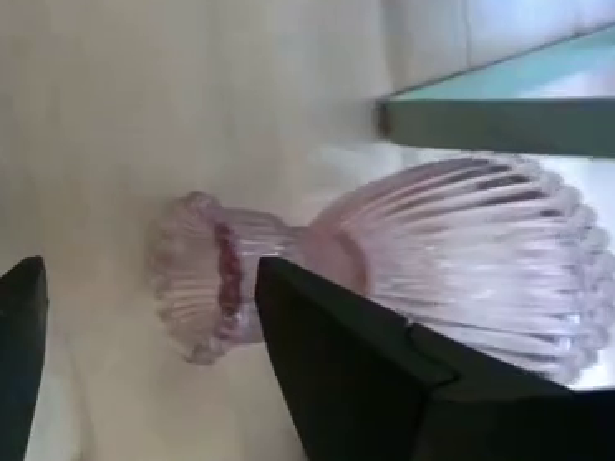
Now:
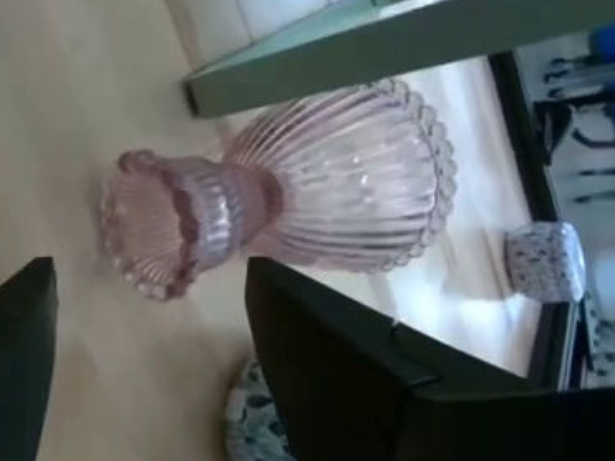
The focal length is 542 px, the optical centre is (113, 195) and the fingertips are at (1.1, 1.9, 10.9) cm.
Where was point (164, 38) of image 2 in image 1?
[370, 53]
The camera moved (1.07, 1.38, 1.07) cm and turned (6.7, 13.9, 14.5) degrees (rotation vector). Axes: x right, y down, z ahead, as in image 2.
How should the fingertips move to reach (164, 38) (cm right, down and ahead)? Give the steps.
Same point in image 1: (370, 53)
Lens distortion: small
Corrected for the turn = (370, 53) rotated by (-6.7, -13.9, -14.5) degrees = (189, 88)
Parallax in y = 88 - 38 = 50 px
Pixels from centre = 88 - 195 = -107 px
Depth = (focal length × move down - pixels from centre × move ahead) / parallax = (542 × 1.38 - (-107) × 1.07) / 50 = (747.96 - (-114.49)) / 50 = 862.45 / 50 = 17.2 cm
Right of the camera = (x - centre x) × depth / focal length = (164 - 113) × 17.2 / 542 = 1.6 cm
Down from the camera = (y - centre y) × depth / focal length = (38 - 195) × 17.2 / 542 = -5.0 cm
Offset = (right, down, depth) - fingertips = (1.6, -5.0, 17.2) - (1.1, 1.9, 10.9) = (0.5, -6.9, 6.3) cm
Between the fingers? no
